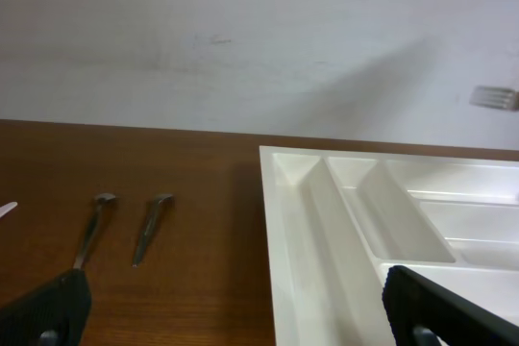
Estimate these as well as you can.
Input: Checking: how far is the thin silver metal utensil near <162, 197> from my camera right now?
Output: 42.0 cm
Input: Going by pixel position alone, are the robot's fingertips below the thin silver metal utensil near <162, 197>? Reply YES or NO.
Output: YES
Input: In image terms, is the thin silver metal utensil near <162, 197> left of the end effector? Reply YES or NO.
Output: YES
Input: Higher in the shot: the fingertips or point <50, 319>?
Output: the fingertips
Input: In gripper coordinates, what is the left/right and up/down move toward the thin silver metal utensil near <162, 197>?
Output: left: 10.3 cm; down: 14.1 cm
